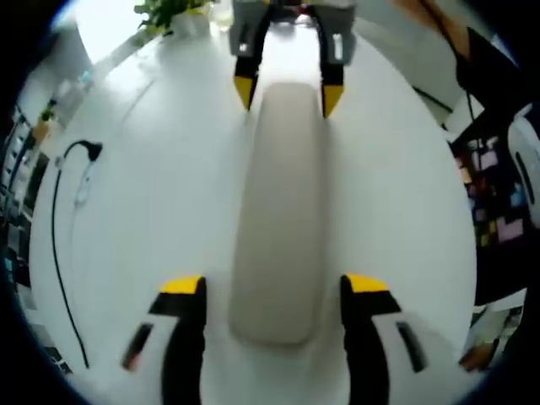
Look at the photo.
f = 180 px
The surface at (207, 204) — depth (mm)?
Depth: 140 mm.
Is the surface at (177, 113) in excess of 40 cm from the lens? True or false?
false
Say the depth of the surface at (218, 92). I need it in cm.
Its depth is about 20.1 cm.
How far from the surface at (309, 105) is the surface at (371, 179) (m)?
About 0.095 m.
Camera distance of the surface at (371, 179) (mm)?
I'd estimate 149 mm.
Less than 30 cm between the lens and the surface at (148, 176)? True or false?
true
